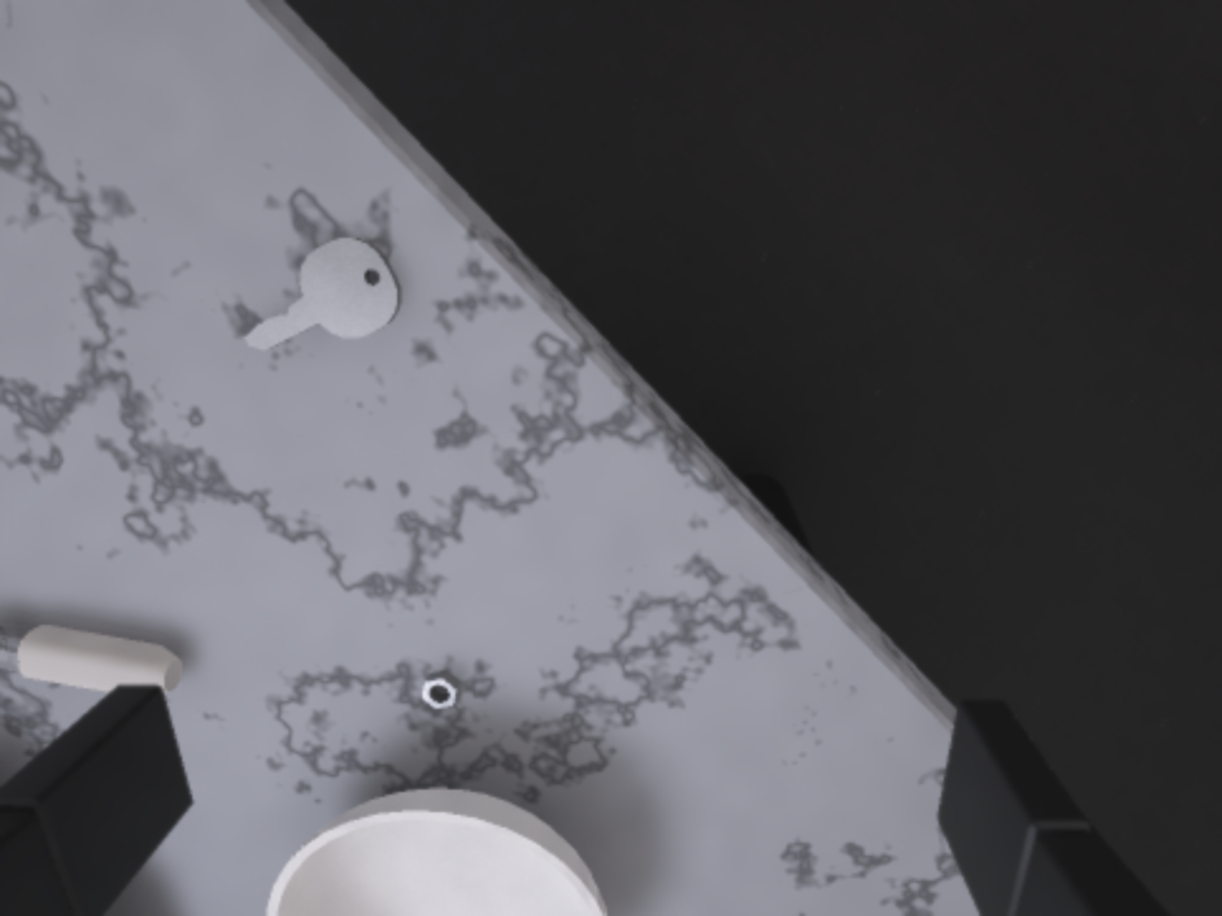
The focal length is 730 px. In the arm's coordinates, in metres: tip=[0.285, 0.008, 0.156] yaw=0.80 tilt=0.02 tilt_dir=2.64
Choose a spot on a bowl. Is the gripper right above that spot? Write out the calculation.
Bowl: pixel (438, 891)
Spot straight below the gripper: (615, 489)
Gap right in the picture ≈ -0.061 m
Gap up in the picture ≈ -0.143 m
Picture right, in the arm's axes = (cos(yaw), sin(yaw)) = (cos(0.80), sin(0.80)) = (0.697, 0.717)
Picture up, in the arm's axes = (-sin(yaw), cos(yaw)) = (-0.717, 0.697)
Move = gap right × picture right + gap up × picture up = -0.061 × (0.697, 0.717) + (-0.143) × (-0.717, 0.697) = (0.060, -0.143) m
Target = tip + move = (0.285, 0.008) + (0.060, -0.143) = (0.345, -0.135) m
Distance to move = √(0.060² + (-0.143)²) = 0.155 m
Lined up (within 0.02 m)? 0.155 ≥ 0.02, so no
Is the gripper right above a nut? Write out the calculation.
Nut: pixel (436, 694)
Spot straight below the gripper: (615, 489)
Gap right in the picture ≈ -0.056 m
Gap up in the picture ≈ -0.066 m
Picture right, in the arm's axes = (cos(yaw), sin(yaw)) = (cos(0.80), sin(0.80)) = (0.697, 0.717)
Picture up, in the arm's axes = (-sin(yaw), cos(yaw)) = (-0.717, 0.697)
Move = gap right × picture right + gap up × picture up = -0.056 × (0.697, 0.717) + (-0.066) × (-0.717, 0.697) = (0.008, -0.086) m
Target = tip + move = (0.285, 0.008) + (0.008, -0.086) = (0.293, -0.078) m
Distance to move = √(0.008² + (-0.086)²) = 0.086 m
Lined up (within 0.02 m)? 0.086 ≥ 0.02, so no
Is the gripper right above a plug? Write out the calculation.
Plug: pixel (84, 659)
Spot straight below the gripper: (615, 489)
Gap right in the picture ≈ -0.154 m
Gap up in the picture ≈ -0.049 m
Picture right, in the arm's axes = (cos(yaw), sin(yaw)) = (cos(0.80), sin(0.80)) = (0.697, 0.717)
Picture up, in the arm's axes = (-sin(yaw), cos(yaw)) = (-0.717, 0.697)
Move = gap right × picture right + gap up × picture up = -0.154 × (0.697, 0.717) + (-0.049) × (-0.717, 0.697) = (-0.072, -0.145) m
Target = tip + move = (0.285, 0.008) + (-0.072, -0.145) = (0.213, -0.137) m
Distance to move = √((-0.072)² + (-0.145)²) = 0.162 m
Lined up (within 0.02 m)? 0.162 ≥ 0.02, so no
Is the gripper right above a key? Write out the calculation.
Key: pixel (337, 294)
Spot straight below the gripper: (615, 489)
Gap right in the picture ≈ -0.069 m
Gap up in the picture ≈ 0.053 m
Picture right, in the arm's axes = (cos(yaw), sin(yaw)) = (cos(0.80), sin(0.80)) = (0.697, 0.717)
Picture up, in the arm's axes = (-sin(yaw), cos(yaw)) = (-0.717, 0.697)
Move = gap right × picture right + gap up × picture up = -0.069 × (0.697, 0.717) + 0.053 × (-0.717, 0.697) = (-0.086, -0.013) m
Target = tip + move = (0.285, 0.008) + (-0.086, -0.013) = (0.199, -0.005) m
Distance to move = √((-0.086)² + (-0.013)²) = 0.087 m
Lined up (within 0.02 m)? 0.087 ≥ 0.02, so no
